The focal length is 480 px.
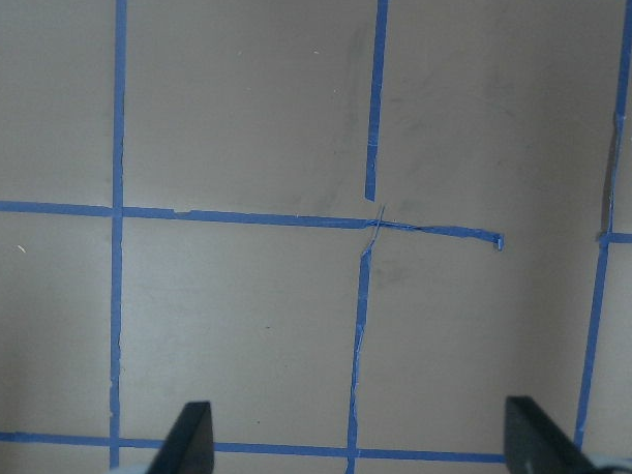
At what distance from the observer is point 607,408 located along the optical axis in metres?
0.498

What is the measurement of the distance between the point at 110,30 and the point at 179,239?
20.7 cm

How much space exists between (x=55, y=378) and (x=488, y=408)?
44.6cm

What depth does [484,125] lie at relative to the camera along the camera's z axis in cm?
46.4

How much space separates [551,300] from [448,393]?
142 mm

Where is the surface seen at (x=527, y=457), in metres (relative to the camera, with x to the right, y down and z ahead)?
(0.057, 0.060, 0.129)

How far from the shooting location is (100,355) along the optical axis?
48.7 centimetres

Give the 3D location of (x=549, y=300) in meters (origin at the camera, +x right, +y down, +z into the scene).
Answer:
(0.237, 0.064, 0.485)

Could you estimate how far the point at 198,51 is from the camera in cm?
45.5

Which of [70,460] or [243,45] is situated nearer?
[243,45]

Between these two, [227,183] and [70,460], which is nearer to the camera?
[227,183]

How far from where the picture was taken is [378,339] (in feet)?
1.600

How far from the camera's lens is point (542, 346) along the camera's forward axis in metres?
0.490

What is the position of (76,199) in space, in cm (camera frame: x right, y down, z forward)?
(-23.4, -3.7, 47.0)

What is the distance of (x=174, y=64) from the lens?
0.456 meters

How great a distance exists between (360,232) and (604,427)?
332 mm

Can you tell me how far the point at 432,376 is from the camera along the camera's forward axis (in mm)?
493

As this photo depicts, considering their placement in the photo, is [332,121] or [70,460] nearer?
[332,121]

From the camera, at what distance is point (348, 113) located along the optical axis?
0.462 metres

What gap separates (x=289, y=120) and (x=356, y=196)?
0.098 metres

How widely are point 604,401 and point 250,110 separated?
1.537 ft
